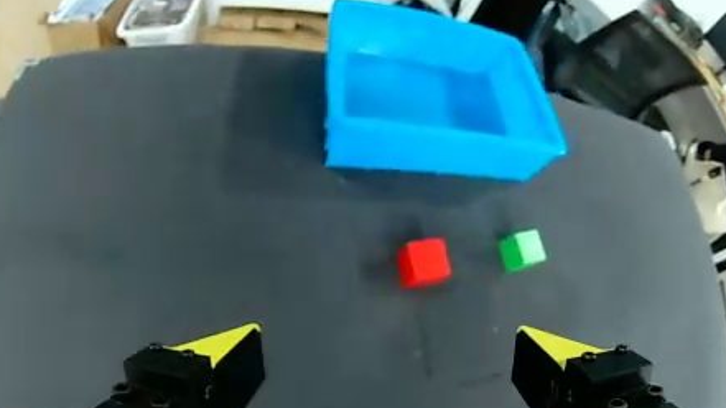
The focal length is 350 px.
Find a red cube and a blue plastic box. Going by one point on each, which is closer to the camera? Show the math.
Red cube: at (423, 257), depth ≈ 26.1 cm
Blue plastic box: at (430, 92), depth ≈ 37.8 cm
Comparison: 26.1 < 37.8
Closer: red cube
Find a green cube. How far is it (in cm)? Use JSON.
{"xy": [522, 249], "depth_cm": 29.4}
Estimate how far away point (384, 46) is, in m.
0.364
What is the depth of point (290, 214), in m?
0.274
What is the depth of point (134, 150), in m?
0.249
